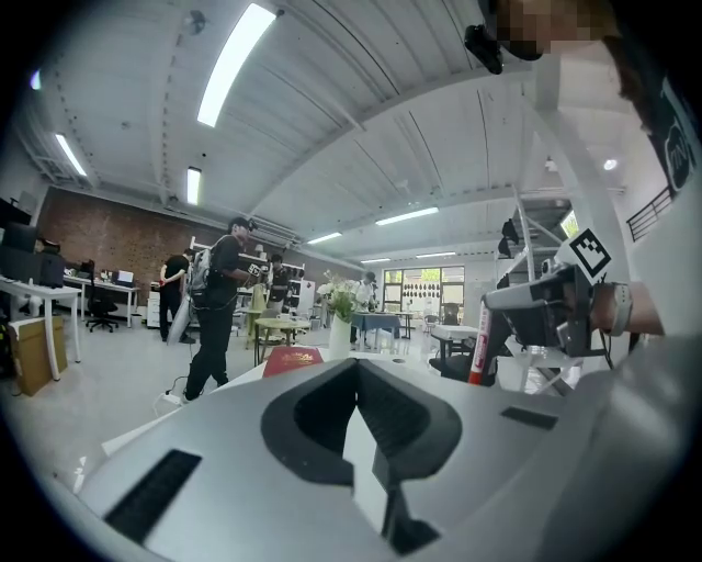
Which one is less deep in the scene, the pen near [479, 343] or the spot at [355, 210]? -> The pen near [479, 343].
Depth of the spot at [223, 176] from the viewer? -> About 2.18 m.
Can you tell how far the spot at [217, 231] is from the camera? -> About 3.47 m.
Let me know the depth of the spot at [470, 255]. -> About 4.61 m.
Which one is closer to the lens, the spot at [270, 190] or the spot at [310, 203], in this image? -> The spot at [270, 190].
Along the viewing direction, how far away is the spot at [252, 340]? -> About 2.80 m.
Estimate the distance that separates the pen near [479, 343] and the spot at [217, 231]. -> About 5.10 m.
